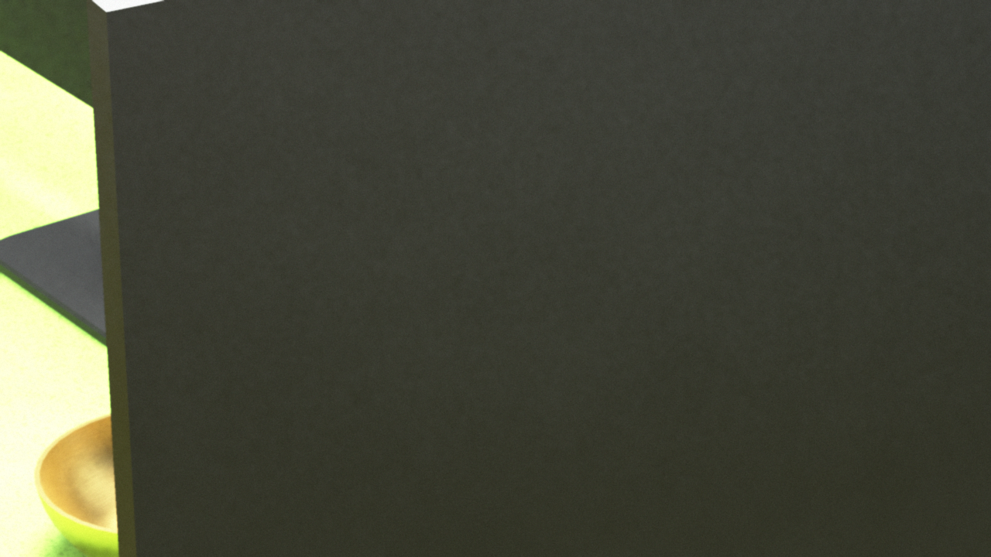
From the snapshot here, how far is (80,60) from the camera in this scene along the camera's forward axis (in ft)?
7.956

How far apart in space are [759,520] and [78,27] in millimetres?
835

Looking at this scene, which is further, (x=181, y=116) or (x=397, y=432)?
(x=397, y=432)

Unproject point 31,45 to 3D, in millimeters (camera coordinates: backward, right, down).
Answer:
(-2477, -311, -157)

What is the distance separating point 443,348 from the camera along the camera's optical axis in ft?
5.259

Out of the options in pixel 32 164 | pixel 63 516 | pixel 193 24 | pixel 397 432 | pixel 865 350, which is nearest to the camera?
pixel 193 24

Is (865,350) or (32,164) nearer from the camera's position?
(865,350)

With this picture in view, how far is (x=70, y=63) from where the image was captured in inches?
95.96

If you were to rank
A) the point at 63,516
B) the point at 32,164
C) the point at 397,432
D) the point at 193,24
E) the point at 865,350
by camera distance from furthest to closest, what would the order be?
the point at 32,164
the point at 63,516
the point at 865,350
the point at 397,432
the point at 193,24

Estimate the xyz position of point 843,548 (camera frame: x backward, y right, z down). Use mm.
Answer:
(-1769, 167, 129)

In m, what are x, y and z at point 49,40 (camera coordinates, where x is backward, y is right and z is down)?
(-2.454, -0.297, -0.158)

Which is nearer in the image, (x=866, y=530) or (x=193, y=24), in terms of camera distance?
(x=193, y=24)

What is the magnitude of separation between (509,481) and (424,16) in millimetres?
236

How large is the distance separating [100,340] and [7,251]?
137mm

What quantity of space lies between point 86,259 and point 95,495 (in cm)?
32.6

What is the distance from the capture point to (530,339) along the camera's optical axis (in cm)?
162.5

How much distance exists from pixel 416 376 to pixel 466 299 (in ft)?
0.131

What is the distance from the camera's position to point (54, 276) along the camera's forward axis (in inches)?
94.43

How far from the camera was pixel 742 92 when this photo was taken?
1.628 m

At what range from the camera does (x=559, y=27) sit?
1.566m

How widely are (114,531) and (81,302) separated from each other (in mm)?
370

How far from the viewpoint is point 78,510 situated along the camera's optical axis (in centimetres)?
211.2

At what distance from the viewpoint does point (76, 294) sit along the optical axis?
2375mm
